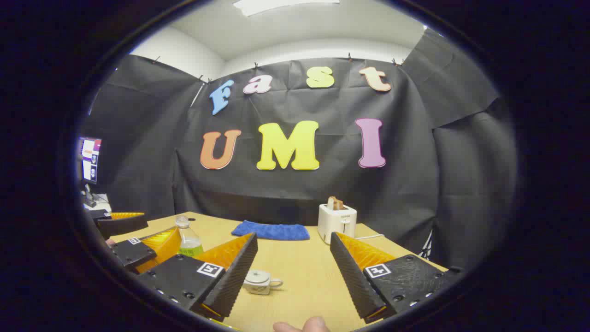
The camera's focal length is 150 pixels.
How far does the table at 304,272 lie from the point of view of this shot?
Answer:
around 321 millimeters
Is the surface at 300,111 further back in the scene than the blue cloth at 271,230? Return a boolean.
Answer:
true
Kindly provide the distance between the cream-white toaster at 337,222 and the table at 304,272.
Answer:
around 241 millimeters
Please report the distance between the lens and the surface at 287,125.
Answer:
around 822 millimeters
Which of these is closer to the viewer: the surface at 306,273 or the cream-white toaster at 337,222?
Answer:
the surface at 306,273
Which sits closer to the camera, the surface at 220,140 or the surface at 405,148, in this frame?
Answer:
the surface at 405,148
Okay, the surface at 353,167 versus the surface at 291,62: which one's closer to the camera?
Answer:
the surface at 353,167
